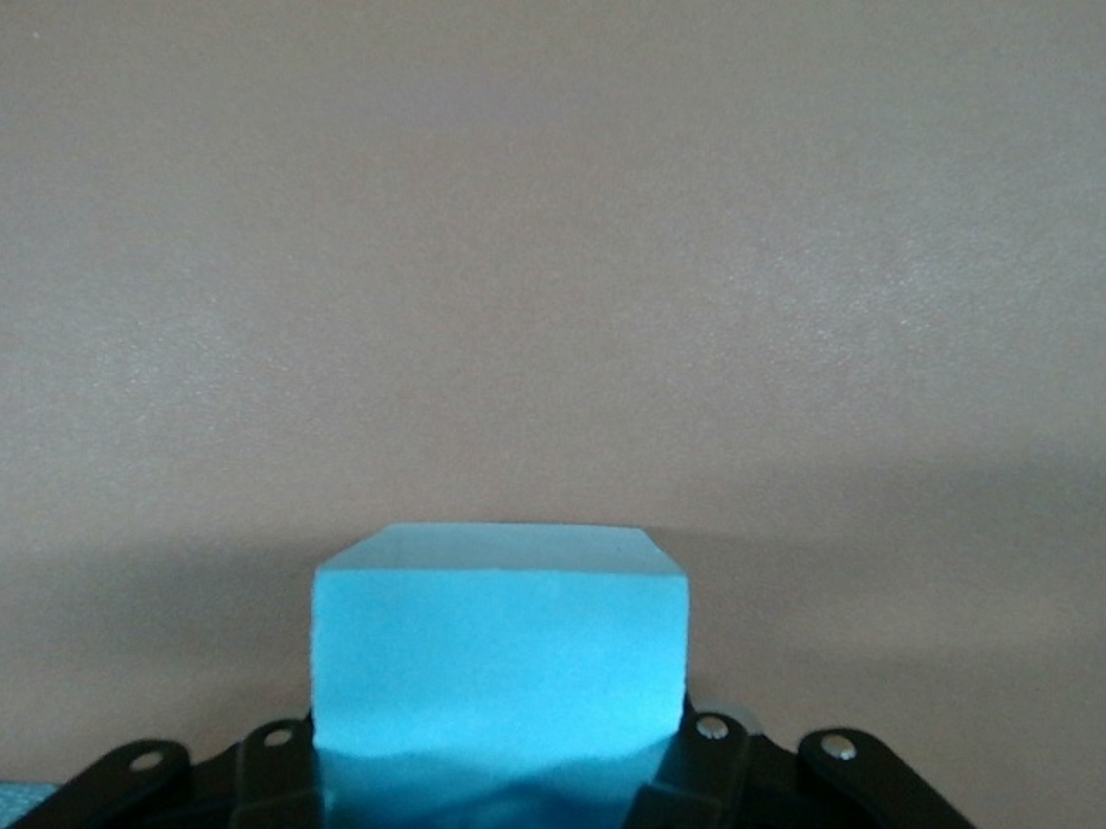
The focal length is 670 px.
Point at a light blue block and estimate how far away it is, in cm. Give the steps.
Location: (502, 664)
Edge pixels: (313, 676), (685, 676)
Apparent span = 685 − 313 = 372 px
Physical span ≈ 6.0 cm
Distance = focal length × physical span / apparent span = 670 × 6.0 / 372 = 10.8 cm
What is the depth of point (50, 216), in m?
0.184
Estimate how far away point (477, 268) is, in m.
0.178
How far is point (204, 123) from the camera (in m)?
0.183
